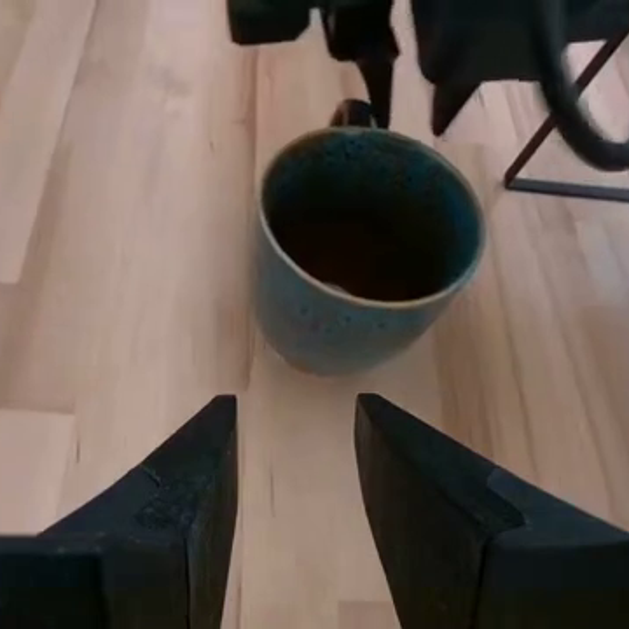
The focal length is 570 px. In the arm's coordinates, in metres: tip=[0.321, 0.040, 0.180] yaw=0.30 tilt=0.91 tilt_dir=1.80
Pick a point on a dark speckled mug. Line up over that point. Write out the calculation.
Dark speckled mug: at (371, 235)
Spot straight below the gripper: (235, 563)
Gap right in the image ~ 0.070 m
Gap up in the image ~ 0.162 m
Image right, in the arm's axes = (cos(yaw), sin(yaw)) = (cos(0.30), sin(0.30)) = (0.955, 0.296)
Image up, in the arm's axes = (-sin(yaw), cos(yaw)) = (-0.296, 0.955)
Move = gap right * image right + gap up * image up = 0.070 * (0.955, 0.296) + 0.162 * (-0.296, 0.955) = (0.019, 0.175) m
New position = tip + move = (0.321, 0.040) + (0.019, 0.175) = (0.340, 0.215) m
Length of the move = sqrt(0.019**2 + 0.175**2) = 0.176 m
Lined up before moving (within 0.02 m)? 0.176 >= 0.02, so no
